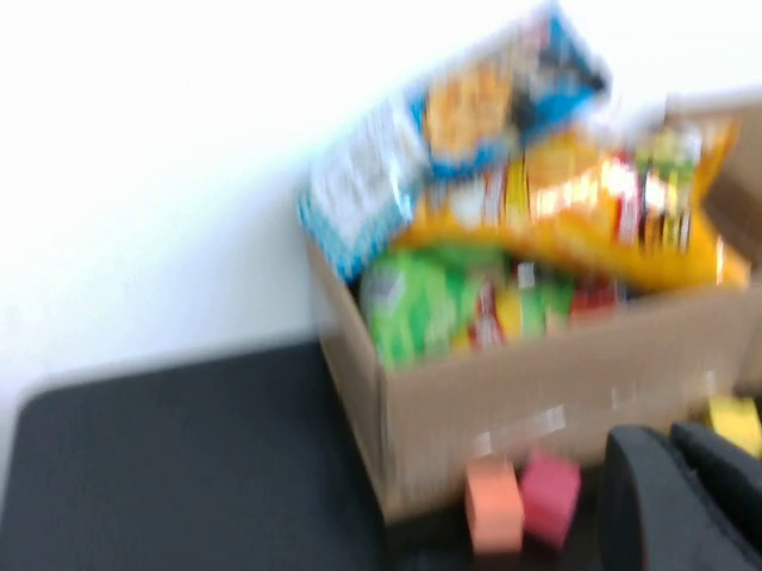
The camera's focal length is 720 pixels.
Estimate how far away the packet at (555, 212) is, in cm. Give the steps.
Physical size ~ 20.5 cm
Opposite edges: (416, 219), (700, 206)
Apparent size = sqrt((700 - 416)**2 + (219 - 206)**2) = 284 px
Depth = focal length * physical size / apparent size = 720 * 20.5 / 284 = 52.0 cm
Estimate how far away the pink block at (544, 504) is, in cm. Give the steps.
Physical size ~ 6.0 cm
Opposite edges: (535, 536), (559, 459)
Apparent size = sqrt((559 - 535)**2 + (536 - 459)**2) = 81 px
Depth = focal length * physical size / apparent size = 720 * 6.0 / 81 = 53.3 cm
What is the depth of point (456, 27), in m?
0.571
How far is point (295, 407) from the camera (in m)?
0.647
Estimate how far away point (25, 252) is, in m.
0.591
